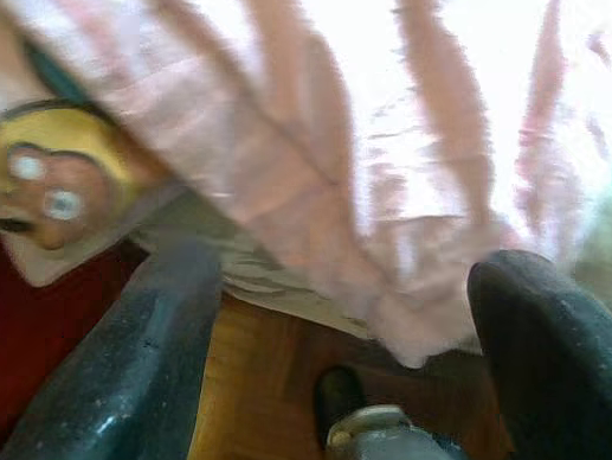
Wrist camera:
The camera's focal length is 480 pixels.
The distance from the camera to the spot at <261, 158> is 252 mm.
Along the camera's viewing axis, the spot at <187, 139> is 232 mm out.
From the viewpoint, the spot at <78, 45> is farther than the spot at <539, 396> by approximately 129 mm.
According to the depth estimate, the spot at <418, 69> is 261 mm from the camera.
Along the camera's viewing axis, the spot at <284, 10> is 226 mm out.
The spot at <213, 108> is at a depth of 230 mm.
